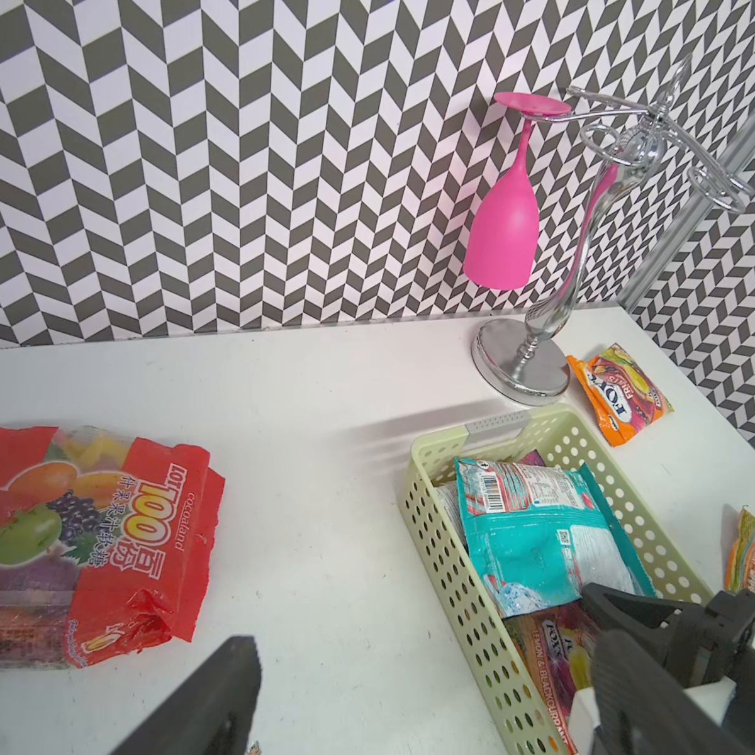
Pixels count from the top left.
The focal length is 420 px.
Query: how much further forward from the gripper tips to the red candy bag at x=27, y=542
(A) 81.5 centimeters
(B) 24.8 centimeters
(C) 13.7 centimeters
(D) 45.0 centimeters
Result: C
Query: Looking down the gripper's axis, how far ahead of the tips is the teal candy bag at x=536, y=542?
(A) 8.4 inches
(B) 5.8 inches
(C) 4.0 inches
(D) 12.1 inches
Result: A
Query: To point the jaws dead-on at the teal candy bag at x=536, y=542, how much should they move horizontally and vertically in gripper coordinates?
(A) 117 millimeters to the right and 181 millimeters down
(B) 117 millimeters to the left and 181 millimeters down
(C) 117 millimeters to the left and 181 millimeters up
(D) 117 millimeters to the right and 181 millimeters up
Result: A
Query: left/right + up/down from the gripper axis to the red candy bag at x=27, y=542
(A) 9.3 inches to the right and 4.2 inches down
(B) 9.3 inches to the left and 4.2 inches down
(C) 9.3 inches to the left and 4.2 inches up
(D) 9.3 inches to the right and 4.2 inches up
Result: B
